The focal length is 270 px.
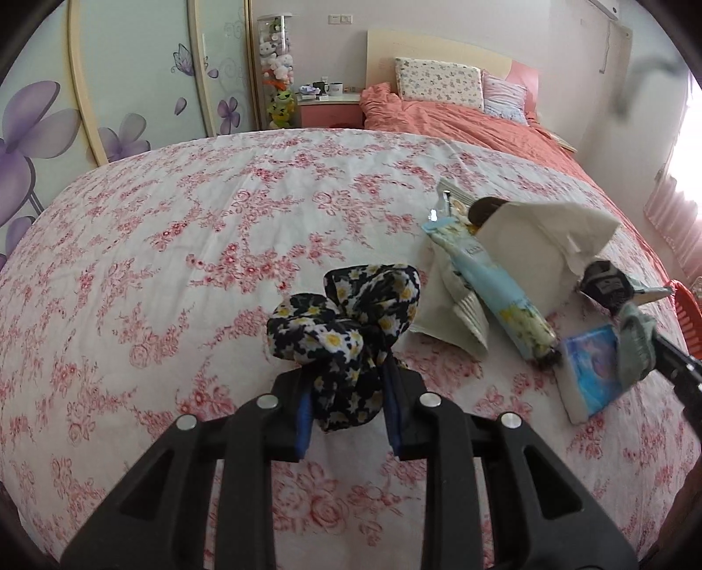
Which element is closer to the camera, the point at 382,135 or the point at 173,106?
the point at 382,135

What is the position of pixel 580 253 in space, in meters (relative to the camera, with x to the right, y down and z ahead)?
(0.154, -0.022, 0.129)

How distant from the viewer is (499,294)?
0.432 feet

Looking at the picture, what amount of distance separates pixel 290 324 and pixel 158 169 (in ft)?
1.224

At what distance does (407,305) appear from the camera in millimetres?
98

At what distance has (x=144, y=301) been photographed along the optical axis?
152 mm

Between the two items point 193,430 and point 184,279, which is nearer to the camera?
point 193,430

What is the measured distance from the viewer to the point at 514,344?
0.140m

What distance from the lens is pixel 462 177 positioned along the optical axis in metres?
0.264

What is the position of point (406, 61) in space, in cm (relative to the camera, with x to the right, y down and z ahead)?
(40.0, -157.9, 136.8)

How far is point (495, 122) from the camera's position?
1374 millimetres

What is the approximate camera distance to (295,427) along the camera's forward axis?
2.64 inches

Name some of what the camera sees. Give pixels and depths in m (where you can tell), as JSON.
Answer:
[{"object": "pink nightstand", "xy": [331, 112], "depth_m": 1.547}, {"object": "beige paper napkin", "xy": [539, 236], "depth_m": 0.137}, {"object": "floral bedspread", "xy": [175, 262], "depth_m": 0.176}, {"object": "dark scrunchie", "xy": [346, 319], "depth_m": 0.100}, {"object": "pale blue flowered wrapper", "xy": [496, 293], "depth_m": 0.132}, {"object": "blue tissue packet", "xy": [592, 373]}]

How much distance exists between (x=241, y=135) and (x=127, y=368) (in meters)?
0.368

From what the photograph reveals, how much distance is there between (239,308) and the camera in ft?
0.501

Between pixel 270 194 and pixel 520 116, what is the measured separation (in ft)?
7.470

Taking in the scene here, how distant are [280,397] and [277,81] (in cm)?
216.1
